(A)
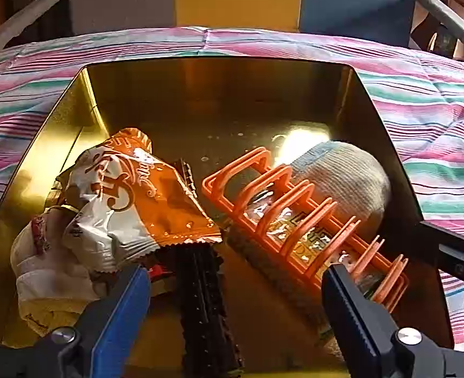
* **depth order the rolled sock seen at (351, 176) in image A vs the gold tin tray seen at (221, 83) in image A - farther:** gold tin tray
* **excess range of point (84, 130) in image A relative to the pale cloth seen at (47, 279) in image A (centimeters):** 14.0
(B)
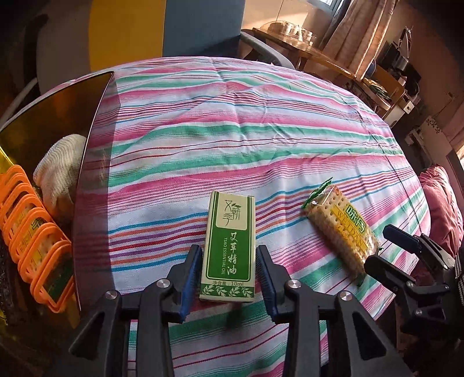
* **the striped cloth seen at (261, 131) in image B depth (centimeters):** 20.7
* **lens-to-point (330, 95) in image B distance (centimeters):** 33.6
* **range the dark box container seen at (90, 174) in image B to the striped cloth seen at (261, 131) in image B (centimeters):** 19.0
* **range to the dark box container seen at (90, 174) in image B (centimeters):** 9.3
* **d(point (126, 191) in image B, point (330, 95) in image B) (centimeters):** 47.9
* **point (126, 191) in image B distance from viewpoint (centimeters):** 13.6
